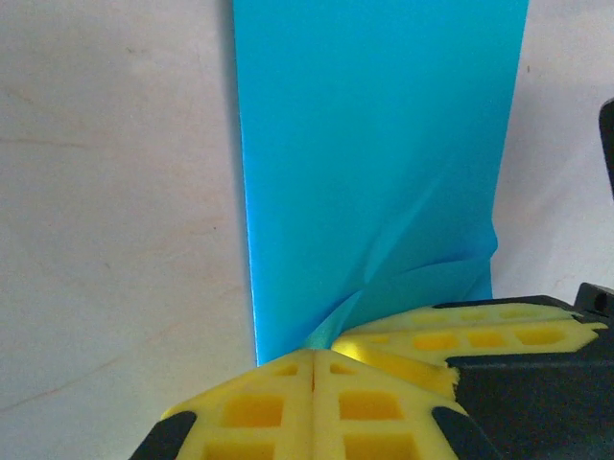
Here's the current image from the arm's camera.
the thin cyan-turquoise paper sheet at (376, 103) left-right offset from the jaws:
right: 15 millimetres
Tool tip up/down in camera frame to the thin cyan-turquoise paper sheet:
up
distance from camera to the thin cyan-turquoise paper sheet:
91 millimetres
